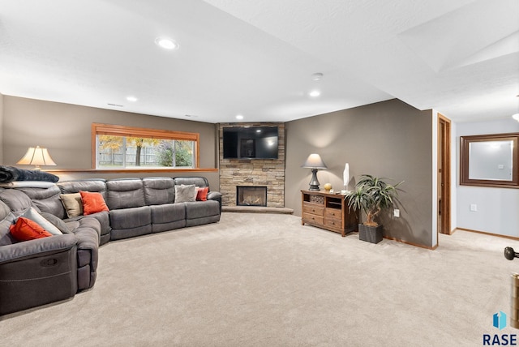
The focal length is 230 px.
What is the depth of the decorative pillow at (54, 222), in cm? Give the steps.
Edge pixels: (42, 211), (68, 234)
True size ≈ 39.8 cm
Size in pixels = sqrt((68 - 42)^2 + (234 - 211)^2) = 35 px
Depth = focal length * true size / size in pixels = 230 * 39.8 / 35 = 261.5 cm
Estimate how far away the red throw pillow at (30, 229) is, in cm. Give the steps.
Edge pixels: (12, 238), (47, 231)
True size ≈ 33.2 cm
Size in pixels = sqrt((47 - 12)^2 + (238 - 231)^2) = 36 px
Depth = focal length * true size / size in pixels = 230 * 33.2 / 36 = 212.1 cm
